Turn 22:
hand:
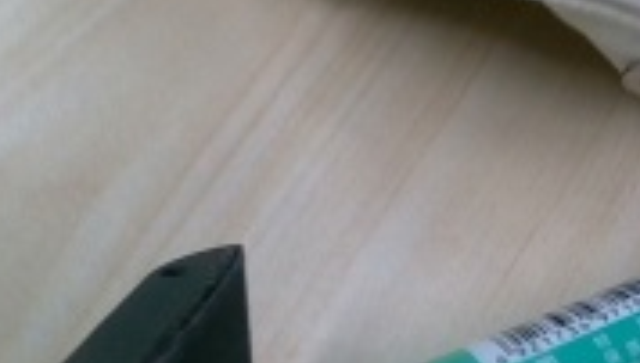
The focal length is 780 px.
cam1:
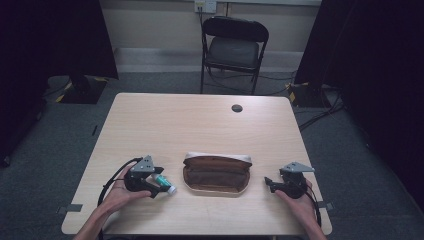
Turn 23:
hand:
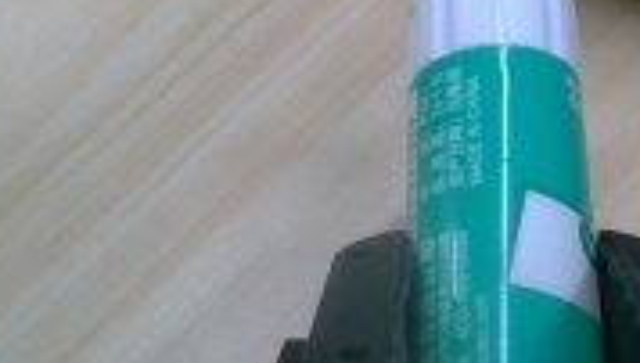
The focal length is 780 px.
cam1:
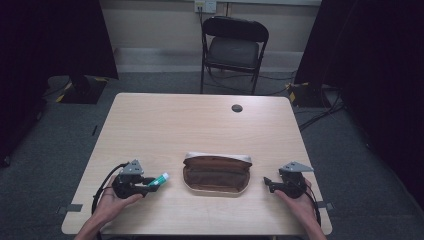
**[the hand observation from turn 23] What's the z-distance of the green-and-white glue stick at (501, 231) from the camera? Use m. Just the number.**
0.092

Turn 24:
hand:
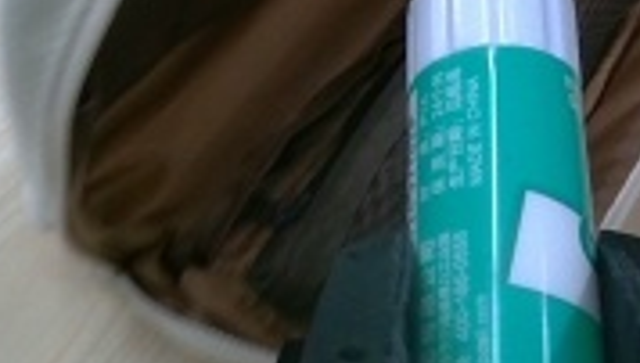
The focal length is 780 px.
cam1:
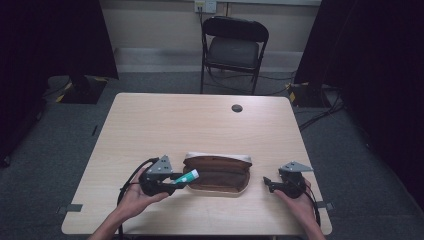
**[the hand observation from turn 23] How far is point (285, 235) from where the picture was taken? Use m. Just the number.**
0.144

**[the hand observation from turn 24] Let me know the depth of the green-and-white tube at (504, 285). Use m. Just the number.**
0.090

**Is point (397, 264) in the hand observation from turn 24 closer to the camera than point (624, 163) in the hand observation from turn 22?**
Yes

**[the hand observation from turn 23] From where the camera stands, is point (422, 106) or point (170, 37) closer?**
point (422, 106)

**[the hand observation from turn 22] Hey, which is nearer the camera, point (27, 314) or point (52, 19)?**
point (27, 314)

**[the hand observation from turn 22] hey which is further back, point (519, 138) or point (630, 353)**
point (519, 138)

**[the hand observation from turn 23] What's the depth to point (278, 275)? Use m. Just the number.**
0.140

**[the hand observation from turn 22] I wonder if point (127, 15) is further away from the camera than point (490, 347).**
Yes

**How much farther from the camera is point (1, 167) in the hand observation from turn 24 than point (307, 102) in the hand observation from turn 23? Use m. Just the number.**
0.074

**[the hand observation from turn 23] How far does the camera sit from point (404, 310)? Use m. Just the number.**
0.085

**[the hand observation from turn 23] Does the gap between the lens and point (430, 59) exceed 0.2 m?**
No

